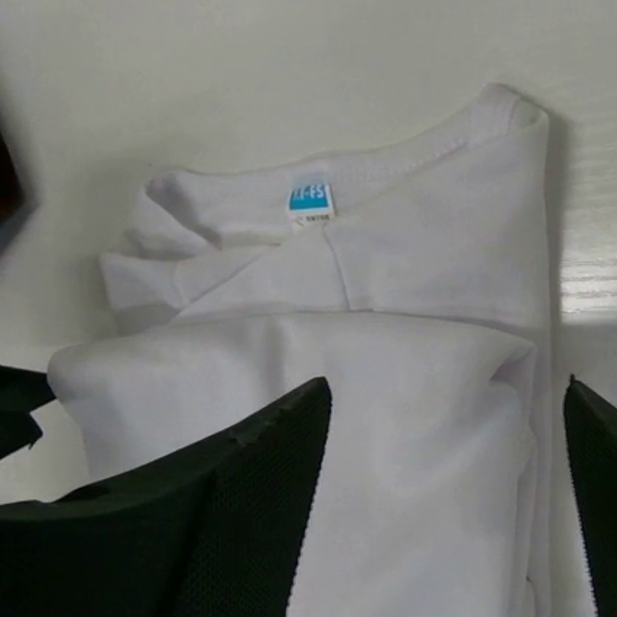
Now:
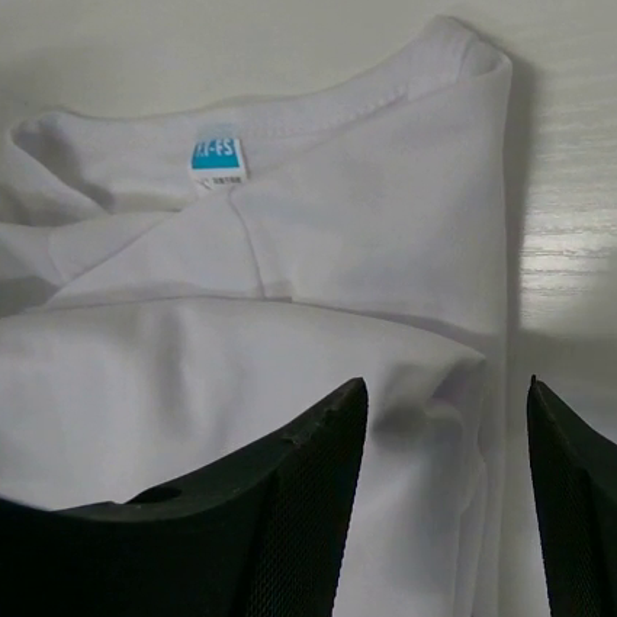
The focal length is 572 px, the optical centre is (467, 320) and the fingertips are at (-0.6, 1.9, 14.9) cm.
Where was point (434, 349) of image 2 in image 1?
[491, 342]
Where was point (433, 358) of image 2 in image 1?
[490, 349]
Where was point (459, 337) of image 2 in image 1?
[513, 332]
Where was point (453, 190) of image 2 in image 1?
[505, 216]
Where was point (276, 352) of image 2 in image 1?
[364, 352]
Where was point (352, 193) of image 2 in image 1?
[424, 222]
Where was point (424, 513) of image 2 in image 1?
[485, 476]
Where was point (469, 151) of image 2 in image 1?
[517, 185]
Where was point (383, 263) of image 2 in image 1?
[451, 276]
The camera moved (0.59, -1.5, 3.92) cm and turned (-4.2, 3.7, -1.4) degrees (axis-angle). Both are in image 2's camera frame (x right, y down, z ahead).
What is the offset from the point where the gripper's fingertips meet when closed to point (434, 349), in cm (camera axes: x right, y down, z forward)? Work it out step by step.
Same point in image 1: (491, 342)
Lens distortion: small
Without the rotation = (491, 342) rotated by (4.2, -3.7, 1.4) degrees = (454, 300)
Shift in y = 300 - 349 = -49 px
Pixels from centre = 300 - 320 = -20 px
Depth = (focal length * move down - pixels from centre * move ahead) / shift = (572 * (-1.5) - (-20) * 3.92) / (-49) = (-858 - (-78.4)) / (-49) = -779.6 / (-49) = 15.9 cm
Right of the camera = (x - centre x) * depth / focal length = (434 - 467) * 15.9 / 572 = -0.9 cm
Down from the camera = (y - centre y) * depth / focal length = (349 - 320) * 15.9 / 572 = 0.8 cm
Offset = (right, down, depth) - fingertips = (-0.9, 0.8, 15.9) - (-0.6, 1.9, 14.9) = (-0.3, -1.1, 1.0) cm
Is that point where the fingertips would close? maybe
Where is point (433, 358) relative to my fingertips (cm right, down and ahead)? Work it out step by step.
Same point in image 1: (490, 349)
Lens distortion: small
Without the rotation = (490, 349) rotated by (4.2, -3.7, 1.4) degrees = (453, 307)
Shift in y = 307 - 358 = -51 px
Pixels from centre = 307 - 320 = -13 px
Depth = (focal length * move down - pixels from centre * move ahead) / shift = (572 * (-1.5) - (-13) * 3.92) / (-51) = (-858 - (-50.96)) / (-51) = -807.04 / (-51) = 15.8 cm
Right of the camera = (x - centre x) * depth / focal length = (433 - 467) * 15.8 / 572 = -0.9 cm
Down from the camera = (y - centre y) * depth / focal length = (358 - 320) * 15.8 / 572 = 1.0 cm
Offset = (right, down, depth) - fingertips = (-0.9, 1.0, 15.8) - (-0.6, 1.9, 14.9) = (-0.3, -0.9, 0.9) cm
Is that point where the fingertips would close? maybe
